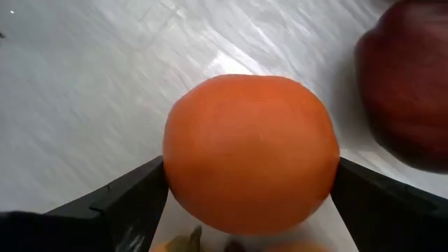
how far is the orange fruit near (249, 151) from the dark red fruit near (405, 83) in real life
(Unit: cm) Answer in a sentence. -> The distance separating the dark red fruit near (405, 83) and the orange fruit near (249, 151) is roughly 7.4 cm.
Is the dark red fruit near (405, 83) farther from the camera than the spot at (366, 19)? -> no
Which is nearer to us in this shot, the orange fruit near (249, 151) or the spot at (15, 133)? Answer in a sentence. -> The orange fruit near (249, 151) and the spot at (15, 133) differ in depth, and the closer of them is the orange fruit near (249, 151).
Tell me how far into the scene the spot at (309, 199) sits, measured from the camera. (Unit: cm) Answer in a sentence. -> From the viewpoint of this photo, the spot at (309, 199) is 8.5 cm away.
How long would a straight line from the spot at (330, 150) to the spot at (15, 133) be? (Unit: cm) Answer in a sentence. -> Taking depth into account, the spot at (330, 150) and the spot at (15, 133) are 18.6 cm apart.
What's the range from the camera to the spot at (330, 150)? (Unit: cm) Answer in a sentence. -> Measured from the camera, the spot at (330, 150) is 8.6 cm away.
What's the depth of the spot at (417, 49) in this frame? (Unit: cm) Answer in a sentence. -> In this image, the depth of the spot at (417, 49) is roughly 9.2 cm.
What's the distance from my viewpoint to the spot at (326, 58)? (Unit: cm) Answer in a sentence. -> The image puts the spot at (326, 58) at a depth of 13.3 cm.
